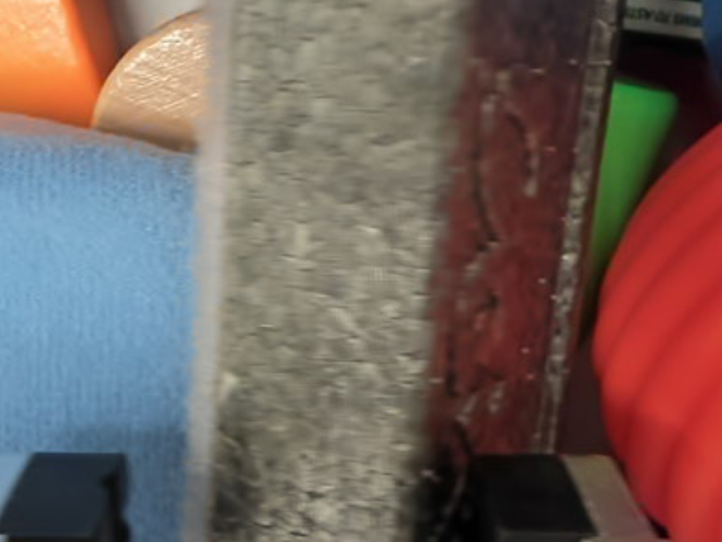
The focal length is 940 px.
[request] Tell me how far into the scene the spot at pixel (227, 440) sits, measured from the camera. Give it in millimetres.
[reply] 103 millimeters.
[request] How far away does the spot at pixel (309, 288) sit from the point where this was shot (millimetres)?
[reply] 95 millimeters.
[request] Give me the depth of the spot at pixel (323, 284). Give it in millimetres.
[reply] 95 millimeters.
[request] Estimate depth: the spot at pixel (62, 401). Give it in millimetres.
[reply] 108 millimeters.
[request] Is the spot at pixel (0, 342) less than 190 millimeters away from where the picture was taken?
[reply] Yep.
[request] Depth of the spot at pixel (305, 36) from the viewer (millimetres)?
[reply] 90 millimeters.
